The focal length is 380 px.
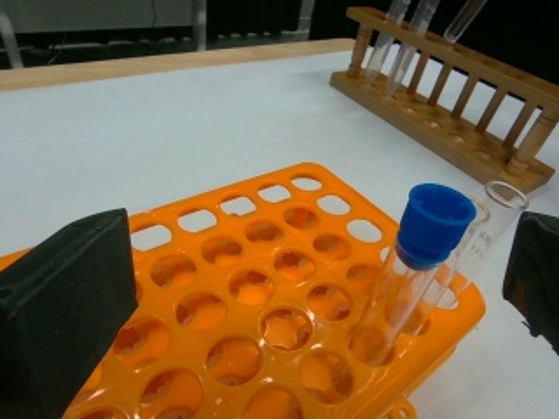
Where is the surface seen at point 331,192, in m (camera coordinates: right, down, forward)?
(0.028, -0.009, 0.209)

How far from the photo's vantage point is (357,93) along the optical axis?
0.420 m

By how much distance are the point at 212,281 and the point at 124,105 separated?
257mm

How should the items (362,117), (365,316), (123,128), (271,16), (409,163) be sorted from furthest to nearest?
(271,16), (362,117), (409,163), (123,128), (365,316)

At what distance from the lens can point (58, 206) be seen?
238 millimetres

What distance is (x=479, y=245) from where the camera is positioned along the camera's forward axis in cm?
14.4

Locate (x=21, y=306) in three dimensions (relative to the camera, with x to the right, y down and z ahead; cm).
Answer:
(-3.7, 1.4, 5.4)

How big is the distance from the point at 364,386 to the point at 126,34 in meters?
2.330

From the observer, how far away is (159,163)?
28.7 cm

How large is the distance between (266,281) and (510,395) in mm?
137

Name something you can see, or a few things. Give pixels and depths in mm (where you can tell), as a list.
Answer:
- orange rack [254, 295]: 155 mm
- uncapped glass tube [495, 212]

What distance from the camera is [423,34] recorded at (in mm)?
357

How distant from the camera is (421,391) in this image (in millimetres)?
179

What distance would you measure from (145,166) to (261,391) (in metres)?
0.205

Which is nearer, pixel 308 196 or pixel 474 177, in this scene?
pixel 308 196

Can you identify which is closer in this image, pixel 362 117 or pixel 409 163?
pixel 409 163

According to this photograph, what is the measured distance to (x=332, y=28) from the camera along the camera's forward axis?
1.481 meters

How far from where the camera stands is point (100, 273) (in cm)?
7.3
